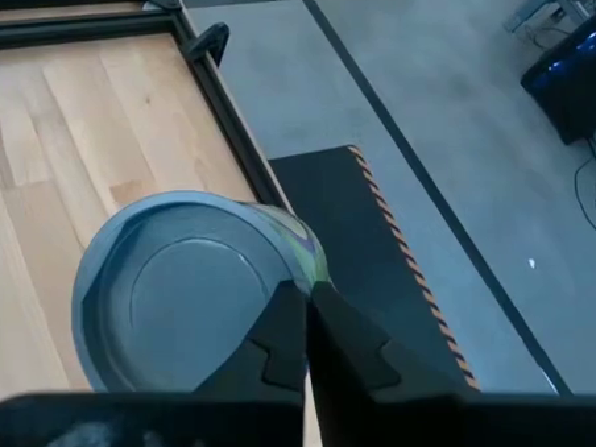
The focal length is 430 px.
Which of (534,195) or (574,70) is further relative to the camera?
(574,70)

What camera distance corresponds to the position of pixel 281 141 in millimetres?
1663

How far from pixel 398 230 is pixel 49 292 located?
1.501 m

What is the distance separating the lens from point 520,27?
108.96 inches

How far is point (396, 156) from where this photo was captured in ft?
6.230

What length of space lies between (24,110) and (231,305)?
1.380 feet

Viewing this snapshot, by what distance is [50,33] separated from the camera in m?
0.449

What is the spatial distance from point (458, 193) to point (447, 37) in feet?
3.366

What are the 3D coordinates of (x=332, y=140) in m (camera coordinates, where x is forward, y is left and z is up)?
(1.781, -0.139, 0.342)

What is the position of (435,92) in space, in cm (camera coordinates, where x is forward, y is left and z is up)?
(219.8, -68.2, 65.2)

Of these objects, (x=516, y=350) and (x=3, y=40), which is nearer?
(x=3, y=40)

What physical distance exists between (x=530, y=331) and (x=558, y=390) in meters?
0.234

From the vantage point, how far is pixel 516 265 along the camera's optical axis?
193.6 cm

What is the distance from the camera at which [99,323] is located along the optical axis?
0.116 meters

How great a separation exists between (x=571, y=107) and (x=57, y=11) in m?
2.669

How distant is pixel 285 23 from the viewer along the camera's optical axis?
1949 millimetres

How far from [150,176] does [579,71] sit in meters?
2.611

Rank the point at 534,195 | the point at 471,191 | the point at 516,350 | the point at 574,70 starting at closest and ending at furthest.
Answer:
the point at 516,350
the point at 471,191
the point at 534,195
the point at 574,70

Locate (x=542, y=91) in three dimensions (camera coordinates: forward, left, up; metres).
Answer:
(2.515, -1.364, 0.739)

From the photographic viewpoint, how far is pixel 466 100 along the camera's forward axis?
7.467ft

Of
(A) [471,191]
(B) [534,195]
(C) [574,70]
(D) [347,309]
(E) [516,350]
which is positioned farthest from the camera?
(C) [574,70]

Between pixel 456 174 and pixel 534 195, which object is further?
pixel 534 195

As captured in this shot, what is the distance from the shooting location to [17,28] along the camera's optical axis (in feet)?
1.414
